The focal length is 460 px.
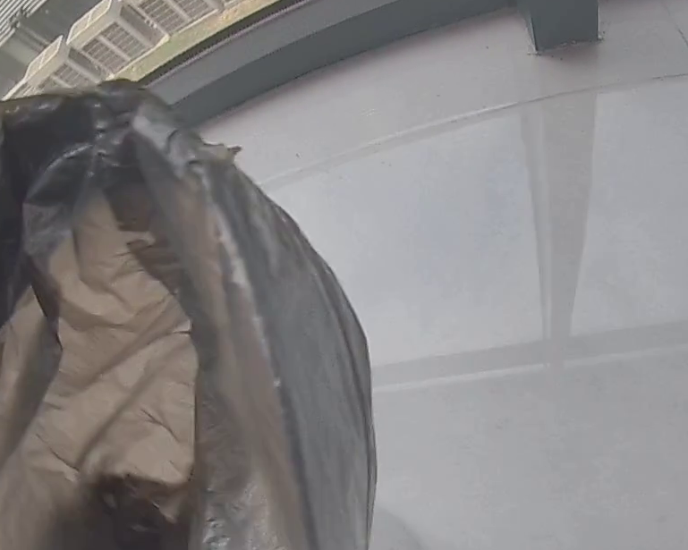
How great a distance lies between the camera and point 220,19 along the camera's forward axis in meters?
0.551

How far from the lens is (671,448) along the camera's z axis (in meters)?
0.280

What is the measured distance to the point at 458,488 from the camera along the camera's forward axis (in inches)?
13.19

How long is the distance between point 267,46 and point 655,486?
1.863ft

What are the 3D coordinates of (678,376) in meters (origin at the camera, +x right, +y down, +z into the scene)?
(0.250, 0.062, 0.296)

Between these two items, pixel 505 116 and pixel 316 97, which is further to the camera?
pixel 316 97

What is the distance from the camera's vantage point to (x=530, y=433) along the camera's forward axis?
327mm

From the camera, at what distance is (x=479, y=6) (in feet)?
1.516

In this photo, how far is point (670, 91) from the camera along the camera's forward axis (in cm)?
36.6

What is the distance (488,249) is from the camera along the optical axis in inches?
15.42

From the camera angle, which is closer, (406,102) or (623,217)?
(623,217)

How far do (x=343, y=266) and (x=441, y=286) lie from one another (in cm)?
10.0

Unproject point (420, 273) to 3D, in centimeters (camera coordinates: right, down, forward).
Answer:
(6.6, -0.3, 41.2)

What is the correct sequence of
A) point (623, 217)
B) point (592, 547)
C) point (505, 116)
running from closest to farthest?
1. point (592, 547)
2. point (623, 217)
3. point (505, 116)

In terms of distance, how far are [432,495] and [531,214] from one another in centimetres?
24.9

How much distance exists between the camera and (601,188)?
0.367m

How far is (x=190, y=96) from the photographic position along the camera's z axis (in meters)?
0.562

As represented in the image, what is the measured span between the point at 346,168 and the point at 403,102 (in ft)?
0.293

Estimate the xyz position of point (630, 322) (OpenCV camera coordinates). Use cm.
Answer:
(21.9, 2.6, 32.4)

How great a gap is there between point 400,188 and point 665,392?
288 millimetres

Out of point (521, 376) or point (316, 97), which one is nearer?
point (521, 376)

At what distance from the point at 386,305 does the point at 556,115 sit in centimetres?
23.3

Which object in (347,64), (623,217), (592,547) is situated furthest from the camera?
(347,64)
